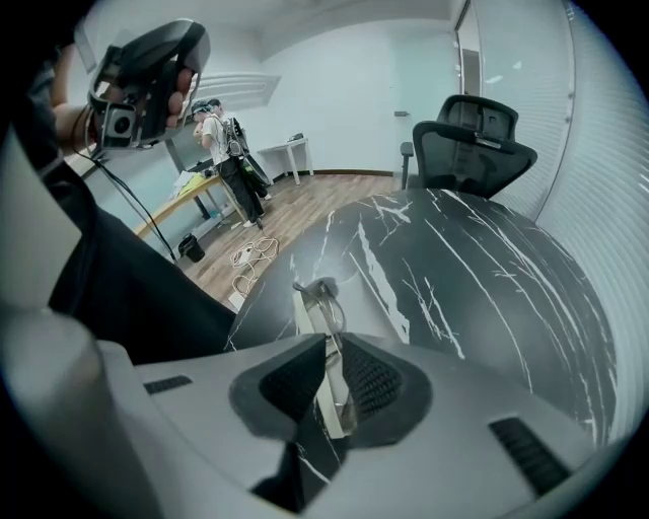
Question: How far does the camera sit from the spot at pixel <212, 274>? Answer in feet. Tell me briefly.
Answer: Measured from the camera, the spot at pixel <212, 274> is 4.3 feet away.

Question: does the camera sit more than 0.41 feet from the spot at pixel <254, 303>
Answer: yes

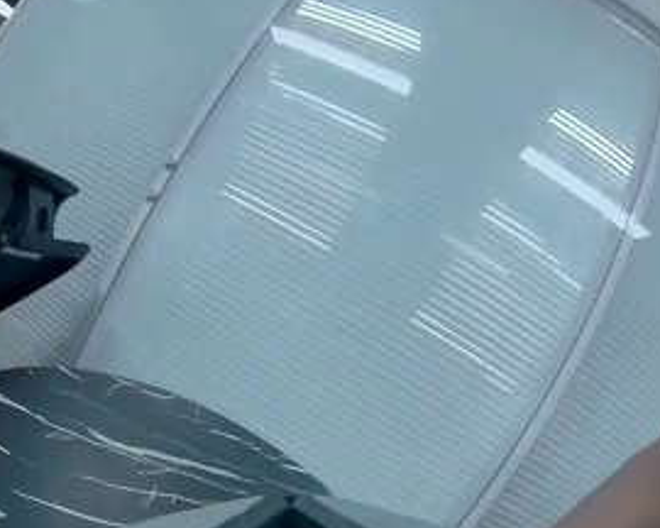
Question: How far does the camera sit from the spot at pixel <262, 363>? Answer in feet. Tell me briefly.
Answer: Measured from the camera, the spot at pixel <262, 363> is 2.7 feet away.

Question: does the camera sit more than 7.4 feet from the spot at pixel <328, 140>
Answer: no

